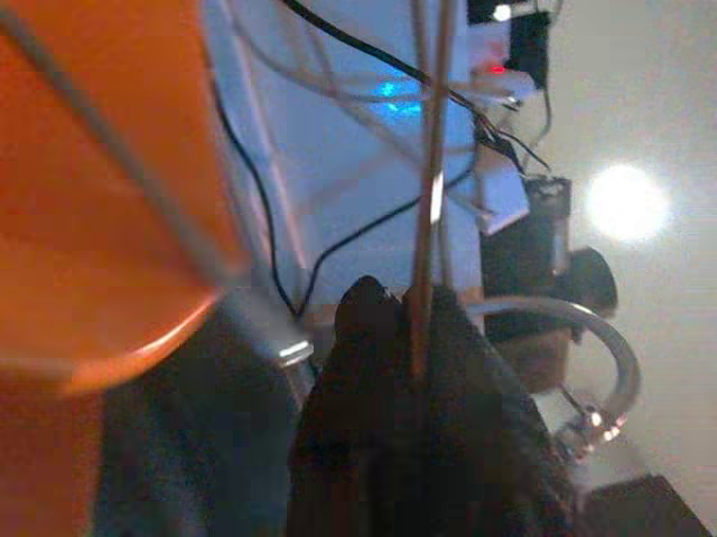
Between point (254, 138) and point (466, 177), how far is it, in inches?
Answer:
8.6 inches
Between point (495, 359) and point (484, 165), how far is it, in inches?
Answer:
16.7 inches
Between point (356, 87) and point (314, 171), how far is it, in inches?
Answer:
3.8 inches
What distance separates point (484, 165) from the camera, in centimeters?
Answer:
46.1 centimeters
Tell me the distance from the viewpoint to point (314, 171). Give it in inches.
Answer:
18.5 inches
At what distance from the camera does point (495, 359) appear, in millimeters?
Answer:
68 millimeters
